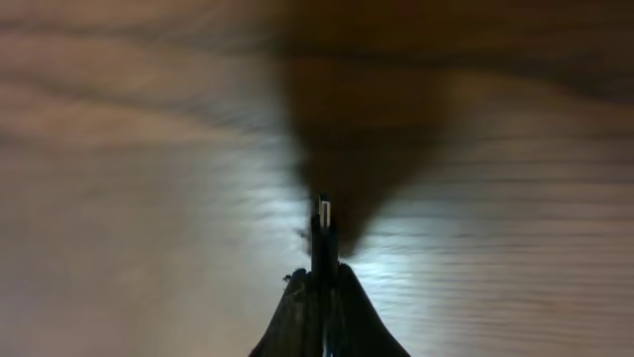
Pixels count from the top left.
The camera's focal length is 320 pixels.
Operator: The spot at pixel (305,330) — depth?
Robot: 6.7 centimeters
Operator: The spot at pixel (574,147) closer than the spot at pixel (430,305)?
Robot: yes
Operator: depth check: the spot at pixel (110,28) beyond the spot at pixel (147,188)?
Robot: no
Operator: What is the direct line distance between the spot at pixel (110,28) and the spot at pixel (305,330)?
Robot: 8.6 centimeters
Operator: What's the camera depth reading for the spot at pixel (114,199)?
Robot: 10.8 centimeters
